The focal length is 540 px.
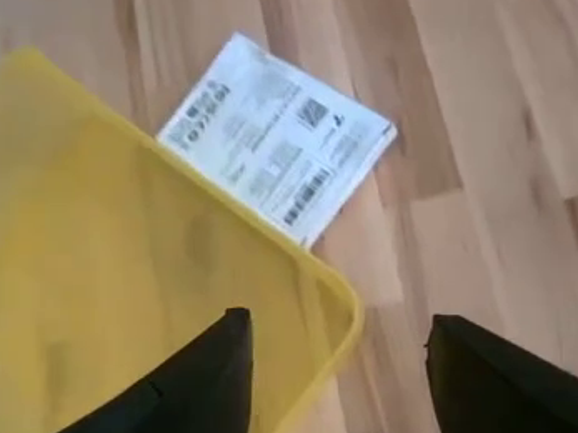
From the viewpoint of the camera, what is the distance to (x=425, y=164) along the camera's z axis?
29.6cm

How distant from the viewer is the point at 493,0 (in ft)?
1.012

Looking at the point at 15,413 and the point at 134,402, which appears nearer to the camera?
the point at 134,402

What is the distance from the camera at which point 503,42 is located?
30.1cm

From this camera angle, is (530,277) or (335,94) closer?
(530,277)

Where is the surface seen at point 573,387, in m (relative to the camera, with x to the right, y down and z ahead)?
(0.037, 0.022, 0.069)

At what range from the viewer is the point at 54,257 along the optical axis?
35.1cm

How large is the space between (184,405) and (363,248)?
235mm

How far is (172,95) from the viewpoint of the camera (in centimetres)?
35.6

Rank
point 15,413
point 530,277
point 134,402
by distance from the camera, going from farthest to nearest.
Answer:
point 15,413, point 530,277, point 134,402

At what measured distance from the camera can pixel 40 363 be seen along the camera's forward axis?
33.4 centimetres

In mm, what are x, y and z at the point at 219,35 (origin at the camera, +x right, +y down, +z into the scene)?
(-46, -118, 358)

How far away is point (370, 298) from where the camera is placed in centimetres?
28.6

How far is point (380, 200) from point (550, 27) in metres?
0.132

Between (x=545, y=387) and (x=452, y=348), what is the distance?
0.020 metres

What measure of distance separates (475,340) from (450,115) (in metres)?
0.233

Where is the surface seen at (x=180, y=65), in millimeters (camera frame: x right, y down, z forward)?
(-71, -99, 360)

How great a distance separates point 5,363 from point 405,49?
0.314 m

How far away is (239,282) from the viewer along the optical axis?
30.9 centimetres

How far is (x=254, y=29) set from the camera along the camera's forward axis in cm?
35.1

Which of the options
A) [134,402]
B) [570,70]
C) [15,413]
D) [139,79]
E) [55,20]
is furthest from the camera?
[55,20]

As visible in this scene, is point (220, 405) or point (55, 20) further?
point (55, 20)

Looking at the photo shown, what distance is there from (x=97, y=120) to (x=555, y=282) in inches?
11.61
